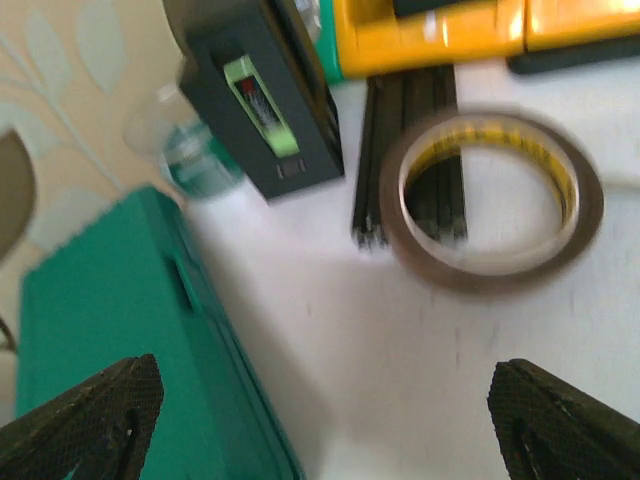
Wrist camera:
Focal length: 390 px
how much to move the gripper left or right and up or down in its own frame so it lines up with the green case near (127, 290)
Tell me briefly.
The gripper should go 11.1 centimetres left and 4.3 centimetres down.

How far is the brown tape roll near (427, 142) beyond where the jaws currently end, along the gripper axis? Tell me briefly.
13.3 centimetres more.

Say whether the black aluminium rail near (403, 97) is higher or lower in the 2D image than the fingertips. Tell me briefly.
The black aluminium rail near (403, 97) is higher in the 2D image.

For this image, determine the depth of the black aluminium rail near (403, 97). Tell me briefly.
I'd estimate 25.6 centimetres.

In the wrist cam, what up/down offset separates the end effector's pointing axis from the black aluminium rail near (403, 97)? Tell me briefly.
The black aluminium rail near (403, 97) is 4.9 centimetres up.

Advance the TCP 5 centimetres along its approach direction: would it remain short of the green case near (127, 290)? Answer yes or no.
Yes.

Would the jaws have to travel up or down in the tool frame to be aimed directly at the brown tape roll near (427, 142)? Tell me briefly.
Move up.

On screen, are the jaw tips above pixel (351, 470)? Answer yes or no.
Yes.

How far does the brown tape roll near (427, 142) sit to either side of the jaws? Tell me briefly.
Best guess: 5.0 centimetres right.

